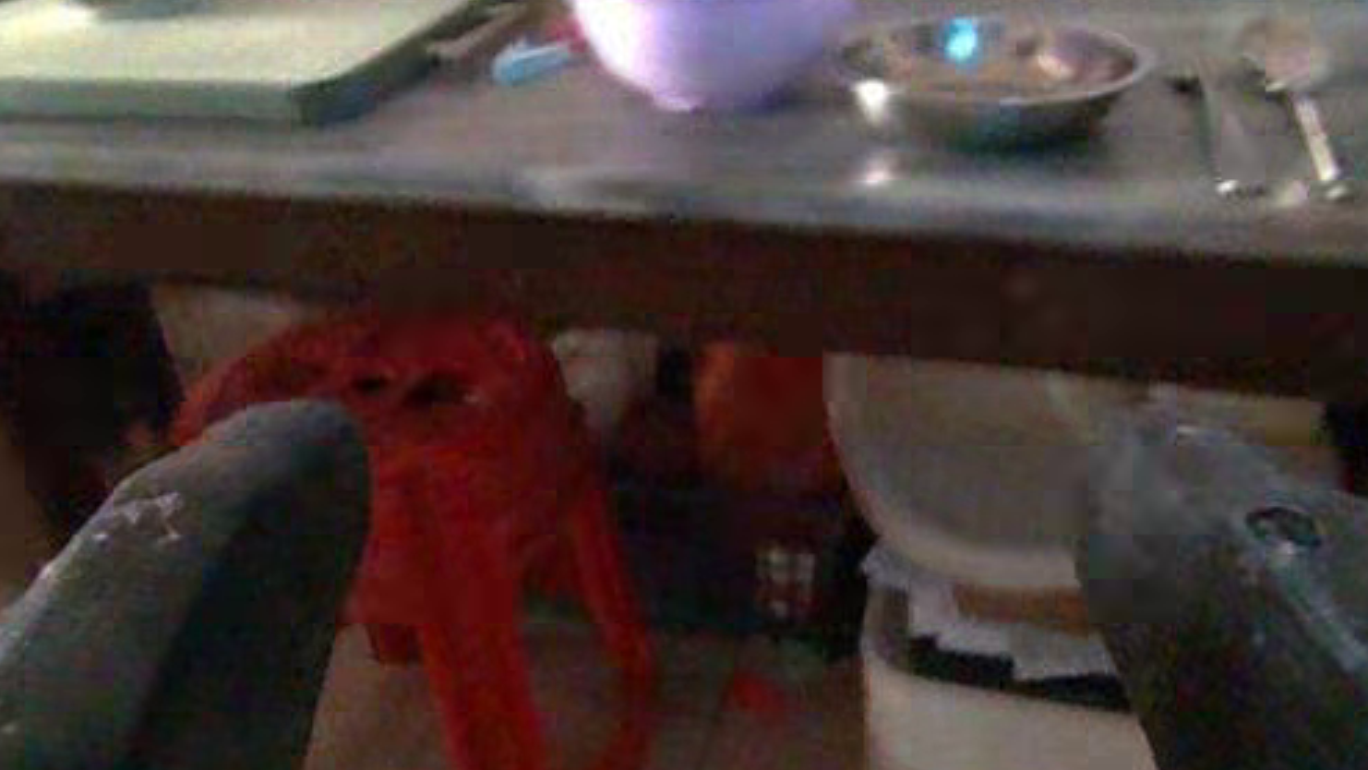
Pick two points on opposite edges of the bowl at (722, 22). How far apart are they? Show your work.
Actual size ~ 12.1 cm
Edges: (577, 22), (848, 22)
Size in pixels = 848 - 577 = 271 px
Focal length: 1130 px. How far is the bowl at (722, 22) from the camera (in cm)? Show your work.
Distance from the camera = focal length * actual size / size in pixels = 1130 * 12.1 / 271 = 50.5 cm
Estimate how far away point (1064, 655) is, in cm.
81.3
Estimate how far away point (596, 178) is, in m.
0.471
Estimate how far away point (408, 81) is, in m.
0.593
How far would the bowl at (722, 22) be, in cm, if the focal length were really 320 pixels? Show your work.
Distance from the camera = focal length * actual size / size in pixels = 320 * 12.1 / 271 = 14.3 cm
